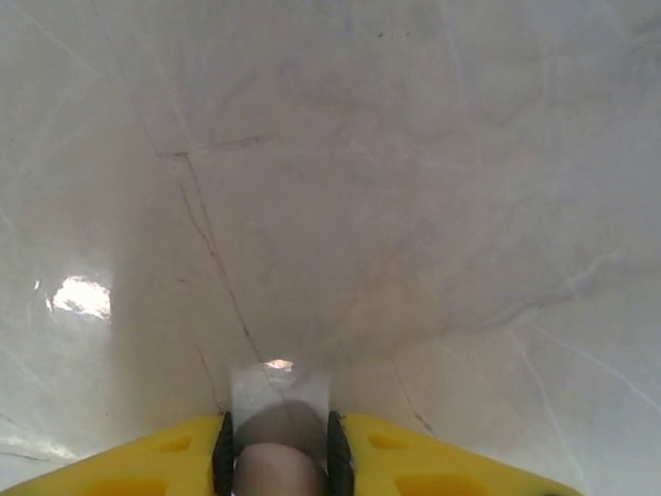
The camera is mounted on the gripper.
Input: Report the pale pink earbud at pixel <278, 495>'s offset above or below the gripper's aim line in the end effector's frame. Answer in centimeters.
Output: Down: 0.3 cm
